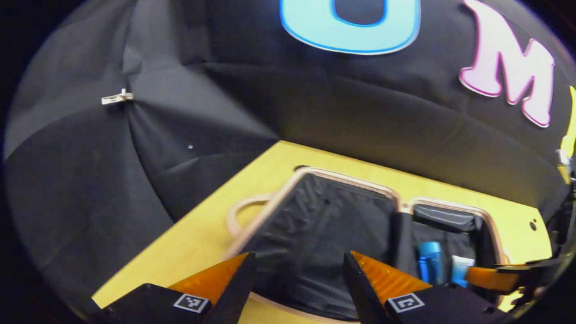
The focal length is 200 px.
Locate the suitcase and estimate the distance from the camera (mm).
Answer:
[332, 183], 414 mm

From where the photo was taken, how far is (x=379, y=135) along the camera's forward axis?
45.9cm

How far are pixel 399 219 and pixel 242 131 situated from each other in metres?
0.493

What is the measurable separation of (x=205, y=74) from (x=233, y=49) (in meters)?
0.126

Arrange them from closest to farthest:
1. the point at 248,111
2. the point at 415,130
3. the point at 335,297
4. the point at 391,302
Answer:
the point at 391,302, the point at 335,297, the point at 415,130, the point at 248,111

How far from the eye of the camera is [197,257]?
0.925 feet

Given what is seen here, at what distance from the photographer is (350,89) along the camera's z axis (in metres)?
0.403

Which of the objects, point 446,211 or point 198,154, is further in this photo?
point 198,154

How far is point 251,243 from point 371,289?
9.01 inches

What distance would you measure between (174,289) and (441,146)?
561mm

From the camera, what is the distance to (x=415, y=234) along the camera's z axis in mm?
309

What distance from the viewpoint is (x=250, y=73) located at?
466 millimetres

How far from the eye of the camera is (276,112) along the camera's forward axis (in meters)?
0.536

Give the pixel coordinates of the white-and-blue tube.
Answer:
(461, 267)

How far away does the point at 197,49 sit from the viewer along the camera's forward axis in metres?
0.449

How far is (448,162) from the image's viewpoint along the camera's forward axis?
40.7 cm

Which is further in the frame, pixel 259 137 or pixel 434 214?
pixel 259 137

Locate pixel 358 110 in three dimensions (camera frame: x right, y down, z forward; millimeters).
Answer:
(162, -138, 436)

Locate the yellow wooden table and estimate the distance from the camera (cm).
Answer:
(195, 236), 32.0 cm

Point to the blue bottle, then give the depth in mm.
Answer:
[430,260], 241 mm

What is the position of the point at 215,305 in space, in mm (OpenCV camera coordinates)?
(-38, 80, 69)
